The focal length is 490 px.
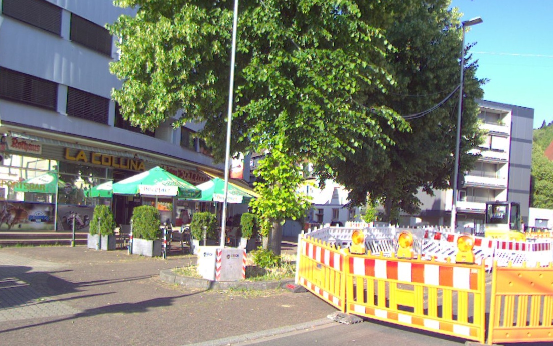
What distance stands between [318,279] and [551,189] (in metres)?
73.7

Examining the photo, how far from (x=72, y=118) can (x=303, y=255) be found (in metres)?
12.3

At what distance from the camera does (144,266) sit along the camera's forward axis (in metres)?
11.7

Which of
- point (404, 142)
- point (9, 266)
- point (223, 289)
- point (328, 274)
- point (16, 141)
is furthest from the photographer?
point (404, 142)

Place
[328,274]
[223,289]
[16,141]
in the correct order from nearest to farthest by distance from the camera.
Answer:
[328,274] → [223,289] → [16,141]

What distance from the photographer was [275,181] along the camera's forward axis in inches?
464

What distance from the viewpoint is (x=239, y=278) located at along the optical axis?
31.5 ft

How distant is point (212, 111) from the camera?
14.5 metres

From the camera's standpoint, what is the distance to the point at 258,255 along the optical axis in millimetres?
11226

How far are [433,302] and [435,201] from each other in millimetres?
46465

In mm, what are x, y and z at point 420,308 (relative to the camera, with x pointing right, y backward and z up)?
(2567, -9112, -2363)

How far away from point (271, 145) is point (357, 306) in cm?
495

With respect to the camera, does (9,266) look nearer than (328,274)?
No

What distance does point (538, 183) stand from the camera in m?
72.6

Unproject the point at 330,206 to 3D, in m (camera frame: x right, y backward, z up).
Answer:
(7.62, -72.74, -4.71)

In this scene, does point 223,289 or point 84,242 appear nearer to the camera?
point 223,289

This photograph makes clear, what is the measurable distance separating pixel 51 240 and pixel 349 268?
12115 mm

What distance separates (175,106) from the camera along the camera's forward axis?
1103 centimetres

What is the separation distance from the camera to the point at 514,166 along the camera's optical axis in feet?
194

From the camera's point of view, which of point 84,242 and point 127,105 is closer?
point 127,105

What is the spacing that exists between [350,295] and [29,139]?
1158cm

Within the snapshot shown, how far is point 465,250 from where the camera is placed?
22.2 m

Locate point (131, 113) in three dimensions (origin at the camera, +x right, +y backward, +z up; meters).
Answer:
(-3.27, -10.93, 1.29)
